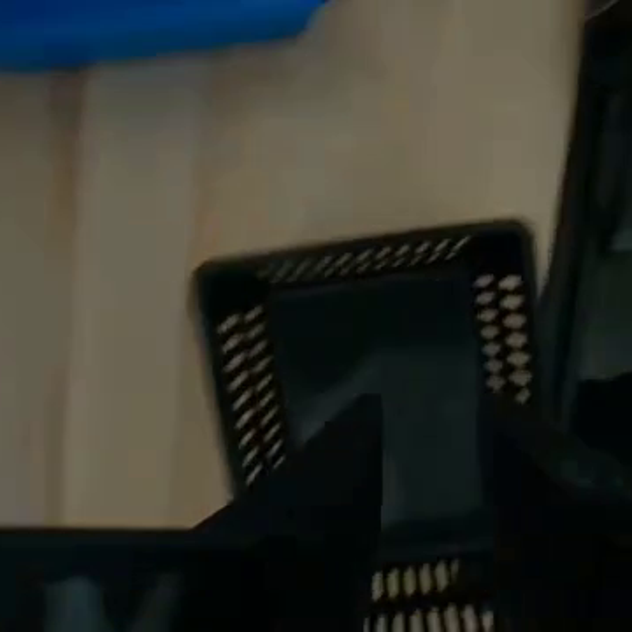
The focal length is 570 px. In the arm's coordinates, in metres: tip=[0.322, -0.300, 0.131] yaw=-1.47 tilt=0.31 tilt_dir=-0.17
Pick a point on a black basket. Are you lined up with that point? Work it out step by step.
Black basket: at (390, 315)
Spot straight below the gripper: (382, 349)
Offset right in the image ~ 0.004 m
Offset up in the image ~ 0.016 m
Image right, in the arm's axes = (cos(yaw), sin(yaw)) = (cos(-1.47), sin(-1.47)) = (0.101, -0.995)
Image up, in the arm's axes = (-sin(yaw), cos(yaw)) = (0.995, 0.101)
Move = offset right * image right + offset up * image up = 0.004 * (0.101, -0.995) + 0.016 * (0.995, 0.101) = (0.016, -0.002) m
Goal = tip + move = (0.322, -0.300) + (0.016, -0.002) = (0.338, -0.302) m
Length of the move = sqrt(0.016**2 + (-0.002)**2) = 0.016 m
Lined up (within 0.02 m)? 0.016 < 0.02, so yes
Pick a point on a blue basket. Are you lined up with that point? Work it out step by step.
Blue basket: at (4, 34)
Spot straight below the gripper: (382, 349)
Offset right in the image ~ -0.121 m
Offset up in the image ~ 0.104 m
Image right, in the arm's axes = (cos(yaw), sin(yaw)) = (cos(-1.47), sin(-1.47)) = (0.101, -0.995)
Image up, in the arm's axes = (-sin(yaw), cos(yaw)) = (0.995, 0.101)
Move = offset right * image right + offset up * image up = -0.121 * (0.101, -0.995) + 0.104 * (0.995, 0.101) = (0.091, 0.131) m
Goal = tip + move = (0.322, -0.300) + (0.091, 0.131) = (0.413, -0.169) m
Length of the move = sqrt(0.091**2 + 0.131**2) = 0.160 m
Lined up (within 0.02 m)? 0.160 >= 0.02, so no
